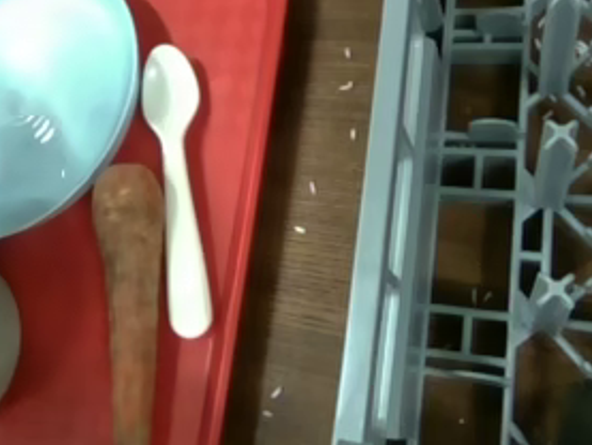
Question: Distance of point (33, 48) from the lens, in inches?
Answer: Looks like 16.4 in.

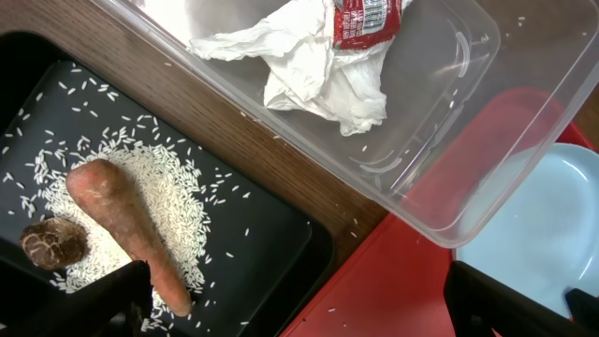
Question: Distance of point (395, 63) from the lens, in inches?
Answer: Looks like 10.4 in.

